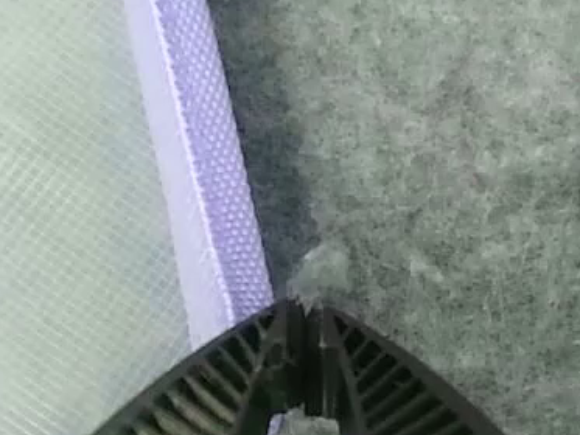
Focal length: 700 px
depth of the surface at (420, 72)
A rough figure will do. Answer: 138 millimetres
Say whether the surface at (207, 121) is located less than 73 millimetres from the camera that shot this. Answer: no
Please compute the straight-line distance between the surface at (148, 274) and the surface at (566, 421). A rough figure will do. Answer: 84 millimetres
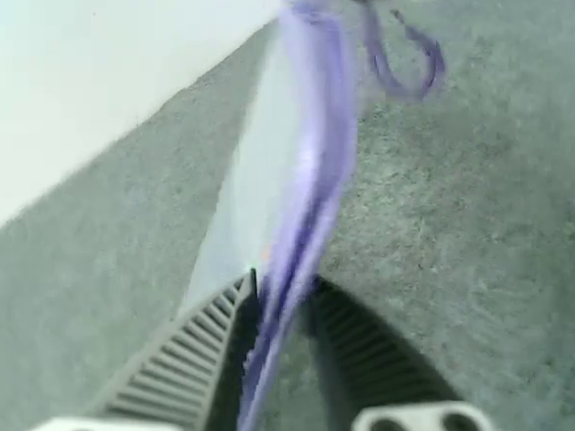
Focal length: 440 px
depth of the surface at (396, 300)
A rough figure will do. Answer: 273 millimetres
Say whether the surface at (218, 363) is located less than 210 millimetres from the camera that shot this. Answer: yes
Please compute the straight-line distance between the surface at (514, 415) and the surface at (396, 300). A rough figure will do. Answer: 85 millimetres
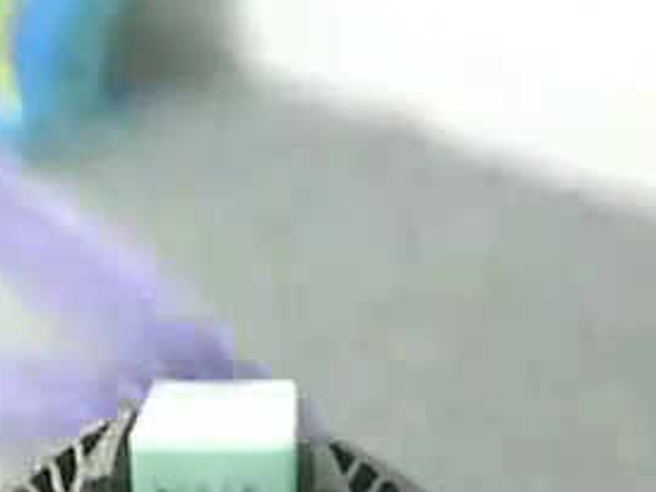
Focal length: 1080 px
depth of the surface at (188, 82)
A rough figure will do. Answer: 594 millimetres
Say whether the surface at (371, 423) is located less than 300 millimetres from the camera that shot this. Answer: no
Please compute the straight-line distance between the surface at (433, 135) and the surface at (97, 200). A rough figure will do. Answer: 172 millimetres
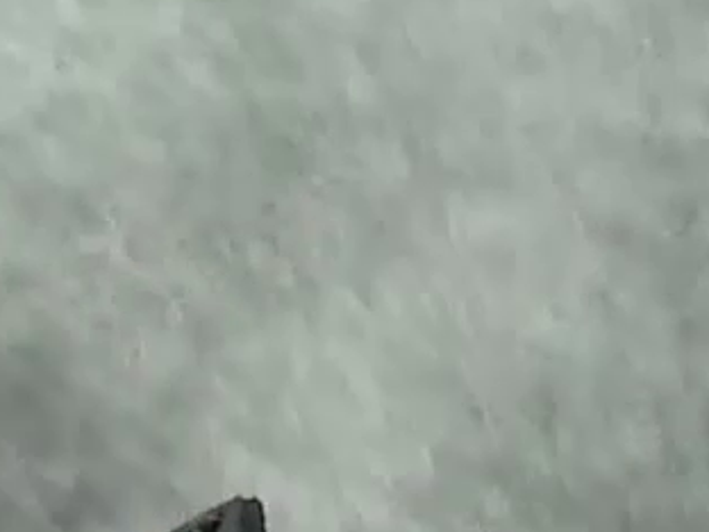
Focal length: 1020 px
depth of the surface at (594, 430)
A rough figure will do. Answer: 221 millimetres
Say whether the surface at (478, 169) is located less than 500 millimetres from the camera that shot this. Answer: yes
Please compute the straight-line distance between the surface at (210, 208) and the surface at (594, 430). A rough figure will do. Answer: 100 millimetres
